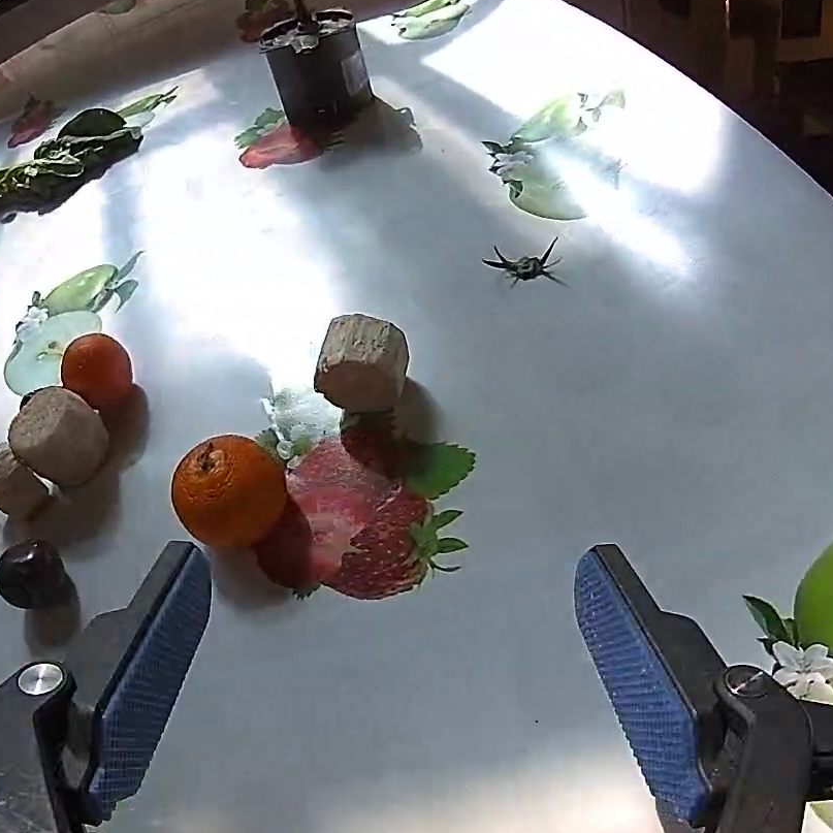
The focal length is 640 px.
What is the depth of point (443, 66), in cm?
38.5
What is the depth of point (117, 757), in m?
0.066
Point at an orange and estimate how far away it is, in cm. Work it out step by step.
Pixel: (230, 483)
Edge pixels: (188, 452), (267, 530)
Span in the image = sqrt((267 - 188)^2 + (530 - 452)^2) = 111 px
True span ≈ 3.3 cm
Depth = focal length * true span / span in the image = 640 * 3.3 / 111 = 19.0 cm
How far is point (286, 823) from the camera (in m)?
0.135
